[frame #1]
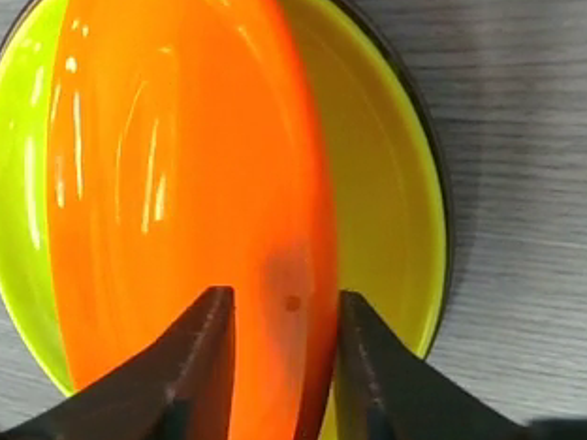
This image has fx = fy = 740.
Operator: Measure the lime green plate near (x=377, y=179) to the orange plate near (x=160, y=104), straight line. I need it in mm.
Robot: 53 mm
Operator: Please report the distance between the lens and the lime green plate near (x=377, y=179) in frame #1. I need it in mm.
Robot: 172 mm
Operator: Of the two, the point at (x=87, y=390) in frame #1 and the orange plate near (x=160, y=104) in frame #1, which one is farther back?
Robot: the orange plate near (x=160, y=104) in frame #1
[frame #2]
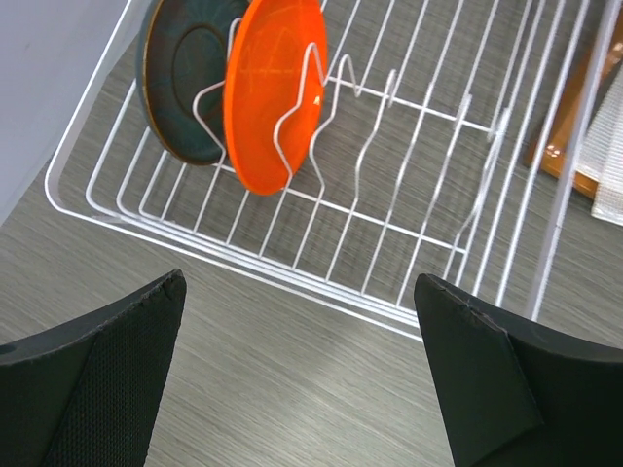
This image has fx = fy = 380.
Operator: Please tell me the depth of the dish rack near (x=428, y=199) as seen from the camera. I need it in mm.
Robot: 346 mm
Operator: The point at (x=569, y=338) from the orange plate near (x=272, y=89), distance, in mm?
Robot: 246 mm
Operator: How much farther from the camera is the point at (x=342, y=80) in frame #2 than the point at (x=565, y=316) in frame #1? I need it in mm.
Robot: 163 mm
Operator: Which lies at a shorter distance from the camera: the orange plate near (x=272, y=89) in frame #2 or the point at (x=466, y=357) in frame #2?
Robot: the point at (x=466, y=357) in frame #2
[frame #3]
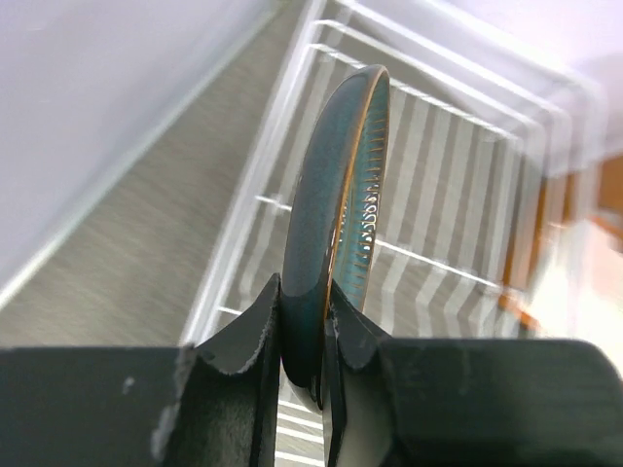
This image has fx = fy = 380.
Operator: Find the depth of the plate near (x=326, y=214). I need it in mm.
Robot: 102 mm
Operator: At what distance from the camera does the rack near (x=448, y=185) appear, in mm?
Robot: 452 mm
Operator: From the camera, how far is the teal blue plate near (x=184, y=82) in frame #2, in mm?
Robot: 274 mm
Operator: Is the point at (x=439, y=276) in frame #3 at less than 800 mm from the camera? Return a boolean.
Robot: true
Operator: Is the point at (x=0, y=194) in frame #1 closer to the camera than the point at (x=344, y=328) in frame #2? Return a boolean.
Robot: true
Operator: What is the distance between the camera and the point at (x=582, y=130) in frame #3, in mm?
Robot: 419 mm
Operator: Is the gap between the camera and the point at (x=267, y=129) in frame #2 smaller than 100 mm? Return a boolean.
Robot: false
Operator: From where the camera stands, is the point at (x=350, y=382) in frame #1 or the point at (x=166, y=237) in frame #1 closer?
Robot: the point at (x=350, y=382) in frame #1
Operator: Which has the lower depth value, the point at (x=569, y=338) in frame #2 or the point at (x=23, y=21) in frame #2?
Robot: the point at (x=569, y=338) in frame #2
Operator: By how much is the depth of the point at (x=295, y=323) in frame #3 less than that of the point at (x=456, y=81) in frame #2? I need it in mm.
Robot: 253 mm
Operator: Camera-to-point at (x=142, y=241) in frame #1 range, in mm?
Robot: 182 mm
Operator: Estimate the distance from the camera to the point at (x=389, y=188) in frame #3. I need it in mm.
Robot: 429 mm
